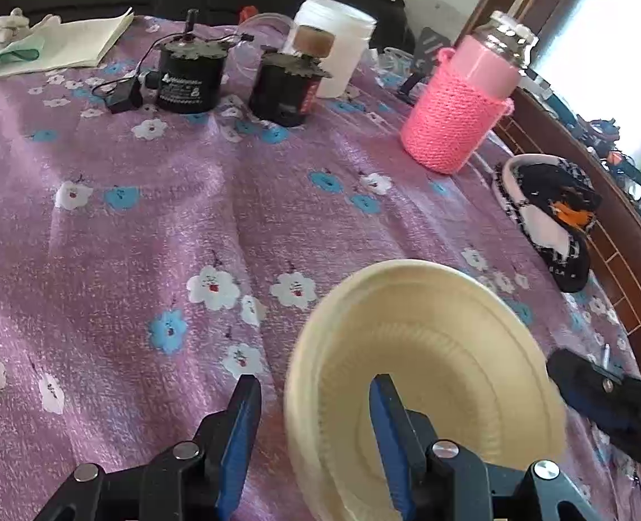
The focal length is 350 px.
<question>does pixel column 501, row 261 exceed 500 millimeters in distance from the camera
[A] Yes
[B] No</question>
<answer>[B]</answer>
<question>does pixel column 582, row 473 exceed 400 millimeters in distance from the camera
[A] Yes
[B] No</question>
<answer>[B]</answer>
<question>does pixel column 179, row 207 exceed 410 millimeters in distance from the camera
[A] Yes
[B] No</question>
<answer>[B]</answer>
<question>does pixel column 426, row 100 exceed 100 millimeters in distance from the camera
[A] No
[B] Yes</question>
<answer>[B]</answer>
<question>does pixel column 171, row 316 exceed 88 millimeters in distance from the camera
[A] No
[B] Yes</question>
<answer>[B]</answer>
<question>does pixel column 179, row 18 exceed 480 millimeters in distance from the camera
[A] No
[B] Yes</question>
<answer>[B]</answer>
